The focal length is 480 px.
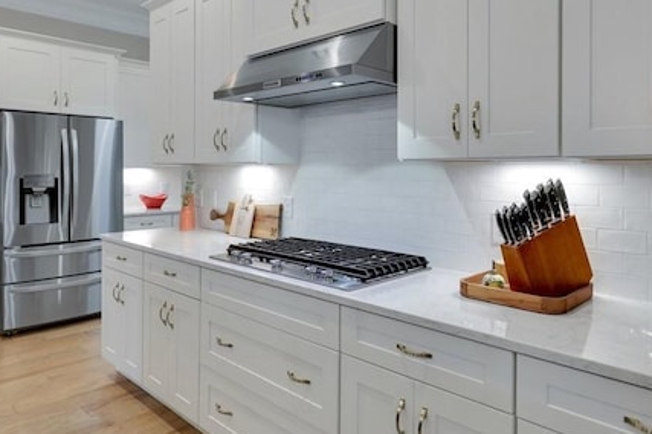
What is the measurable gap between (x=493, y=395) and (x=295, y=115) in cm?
193

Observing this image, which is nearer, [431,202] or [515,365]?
[515,365]

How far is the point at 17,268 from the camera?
4262 millimetres

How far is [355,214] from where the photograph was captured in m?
2.52

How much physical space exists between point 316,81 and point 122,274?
1877 millimetres

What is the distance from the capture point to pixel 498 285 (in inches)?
65.6

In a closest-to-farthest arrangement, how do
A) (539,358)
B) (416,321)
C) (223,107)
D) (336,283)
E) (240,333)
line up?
(539,358) → (416,321) → (336,283) → (240,333) → (223,107)

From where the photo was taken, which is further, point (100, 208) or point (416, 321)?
point (100, 208)

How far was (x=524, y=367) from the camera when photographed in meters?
1.27

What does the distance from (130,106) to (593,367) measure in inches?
205

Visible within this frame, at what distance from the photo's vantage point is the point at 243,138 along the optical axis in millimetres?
2749

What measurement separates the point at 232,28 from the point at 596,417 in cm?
252

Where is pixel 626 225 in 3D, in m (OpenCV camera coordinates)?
(1.03, 0.03, 1.62)

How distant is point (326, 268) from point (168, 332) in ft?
3.98

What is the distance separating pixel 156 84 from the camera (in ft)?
11.2

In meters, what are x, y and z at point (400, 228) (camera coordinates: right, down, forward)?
(0.36, 0.05, 2.30)

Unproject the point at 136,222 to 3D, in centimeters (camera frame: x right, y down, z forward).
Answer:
(-192, 4, 502)

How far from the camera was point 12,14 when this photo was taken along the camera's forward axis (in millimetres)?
4590

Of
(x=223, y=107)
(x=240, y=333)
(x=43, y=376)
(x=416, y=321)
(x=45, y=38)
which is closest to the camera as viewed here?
(x=416, y=321)

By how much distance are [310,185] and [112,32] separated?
3.87 metres

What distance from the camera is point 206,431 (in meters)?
2.46

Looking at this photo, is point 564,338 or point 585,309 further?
point 585,309

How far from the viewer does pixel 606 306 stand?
1.58 metres
